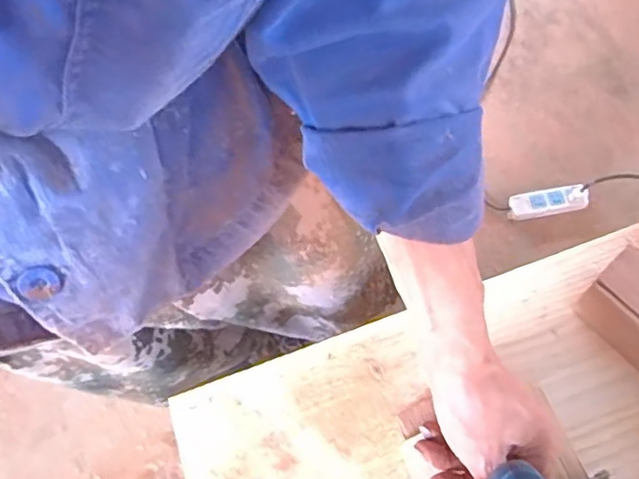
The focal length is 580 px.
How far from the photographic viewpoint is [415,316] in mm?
339

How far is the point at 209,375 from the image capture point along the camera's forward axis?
63.5 centimetres

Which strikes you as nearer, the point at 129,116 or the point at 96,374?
the point at 129,116

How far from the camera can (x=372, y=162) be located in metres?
0.297

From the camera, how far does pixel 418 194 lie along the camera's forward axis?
0.294 metres

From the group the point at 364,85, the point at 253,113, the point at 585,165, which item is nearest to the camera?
the point at 364,85

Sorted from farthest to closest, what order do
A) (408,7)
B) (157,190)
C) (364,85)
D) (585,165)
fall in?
(585,165) → (157,190) → (364,85) → (408,7)

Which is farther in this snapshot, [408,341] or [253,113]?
[408,341]

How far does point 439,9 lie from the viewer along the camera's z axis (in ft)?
0.824

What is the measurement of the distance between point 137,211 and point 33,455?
1152mm

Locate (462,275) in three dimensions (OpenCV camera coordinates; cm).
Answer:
(8.1, 2.0, 31.9)

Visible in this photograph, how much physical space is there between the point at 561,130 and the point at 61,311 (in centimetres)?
125.6

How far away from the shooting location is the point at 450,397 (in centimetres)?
33.5

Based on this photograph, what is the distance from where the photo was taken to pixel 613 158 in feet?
4.203

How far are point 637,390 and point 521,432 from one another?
0.202 metres

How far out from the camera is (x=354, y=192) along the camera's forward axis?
1.010 feet

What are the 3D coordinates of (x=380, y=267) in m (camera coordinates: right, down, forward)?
(0.062, 0.028, 0.573)

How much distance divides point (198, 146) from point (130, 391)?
1.111 feet

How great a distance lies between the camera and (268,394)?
1.675ft

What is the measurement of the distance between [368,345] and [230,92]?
0.256 m

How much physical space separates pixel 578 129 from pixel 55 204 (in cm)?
128.9

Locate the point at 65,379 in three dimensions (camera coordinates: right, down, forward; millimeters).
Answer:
(-205, 116, 513)
